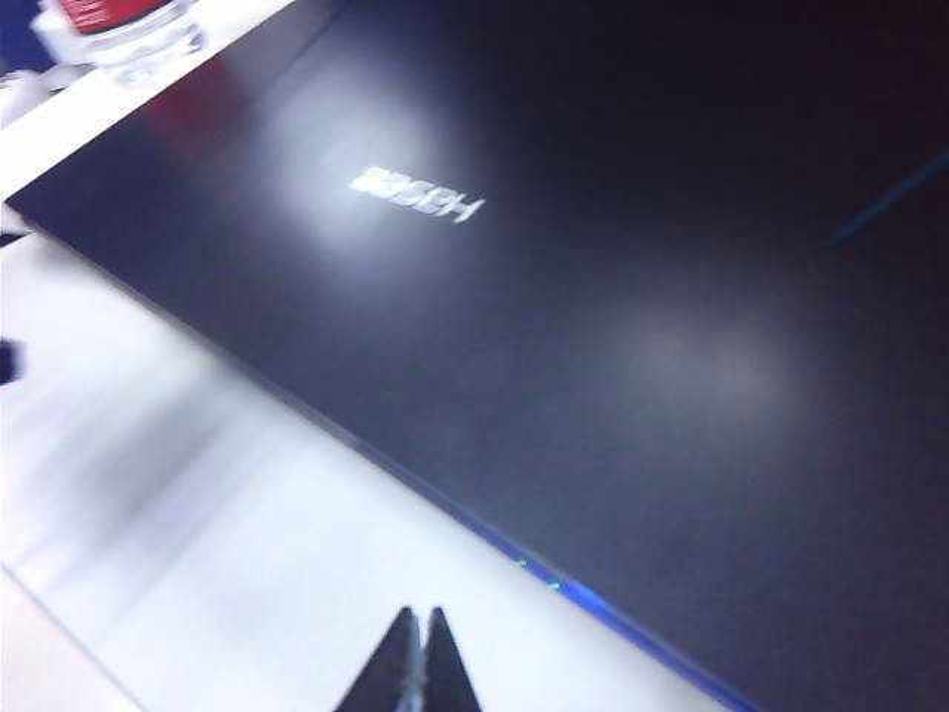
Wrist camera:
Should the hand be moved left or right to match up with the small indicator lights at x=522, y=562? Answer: right
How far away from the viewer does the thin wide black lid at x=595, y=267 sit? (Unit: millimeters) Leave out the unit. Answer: 179
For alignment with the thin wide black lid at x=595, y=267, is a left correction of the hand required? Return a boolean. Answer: false
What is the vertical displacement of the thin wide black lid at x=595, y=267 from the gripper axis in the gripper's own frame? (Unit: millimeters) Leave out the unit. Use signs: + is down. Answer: -8
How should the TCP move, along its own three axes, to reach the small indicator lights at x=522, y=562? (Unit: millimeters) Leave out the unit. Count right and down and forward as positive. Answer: 16, 27, 34
